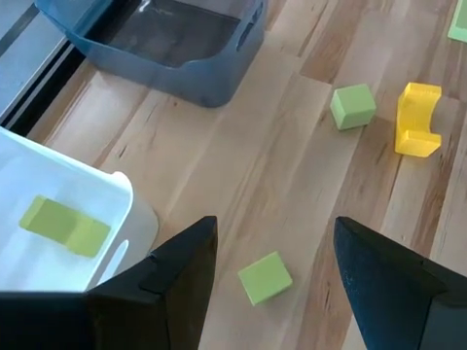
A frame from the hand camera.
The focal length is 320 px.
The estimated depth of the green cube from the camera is 9.9 inches.
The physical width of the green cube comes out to 1.5 inches.
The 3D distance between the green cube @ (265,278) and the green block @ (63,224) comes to 7.1 inches.
